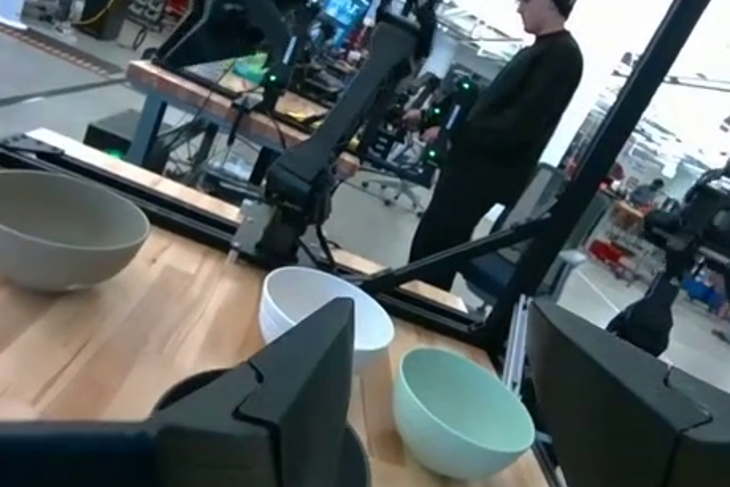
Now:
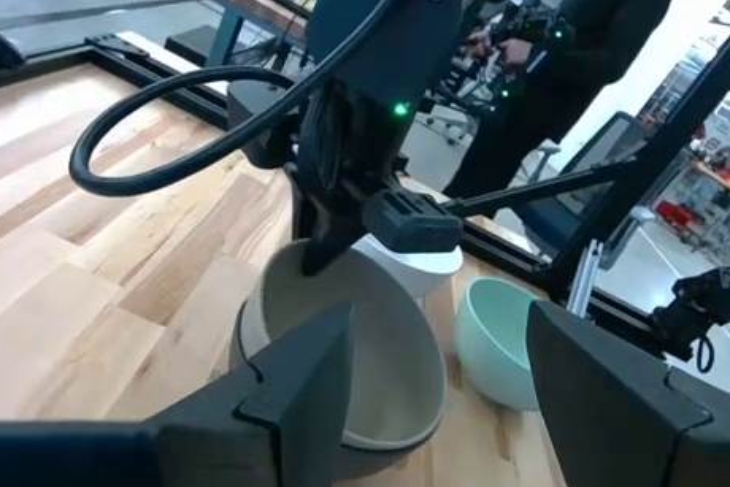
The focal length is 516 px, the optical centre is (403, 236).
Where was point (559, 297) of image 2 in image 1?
[497, 353]
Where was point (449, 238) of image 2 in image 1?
moved
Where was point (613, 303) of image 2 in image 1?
hidden
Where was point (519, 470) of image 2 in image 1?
out of view
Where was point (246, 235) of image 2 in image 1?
[171, 331]
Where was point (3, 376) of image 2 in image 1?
out of view
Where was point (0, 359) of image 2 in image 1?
out of view
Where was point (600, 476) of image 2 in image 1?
on the gripper
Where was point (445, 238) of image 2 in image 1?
moved
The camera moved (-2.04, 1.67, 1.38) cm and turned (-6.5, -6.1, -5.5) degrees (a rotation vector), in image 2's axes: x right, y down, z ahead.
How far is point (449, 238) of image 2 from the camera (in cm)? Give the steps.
Match in image 1: it moved, so can't triangulate
Estimated depth ≈ 29.3 cm
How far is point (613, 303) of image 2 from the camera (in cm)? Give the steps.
Match in image 1: hidden, so can't triangulate
Estimated depth ≈ 86.8 cm
